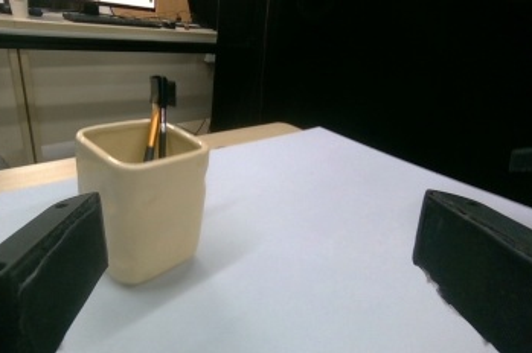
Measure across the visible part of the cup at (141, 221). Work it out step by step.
Real size ≈ 13.5 cm
Edges: (141, 120), (141, 282)
Apparent size = 282 - 120 = 162 px
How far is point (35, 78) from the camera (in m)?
1.27
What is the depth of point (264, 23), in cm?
140.5
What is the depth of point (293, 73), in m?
1.40
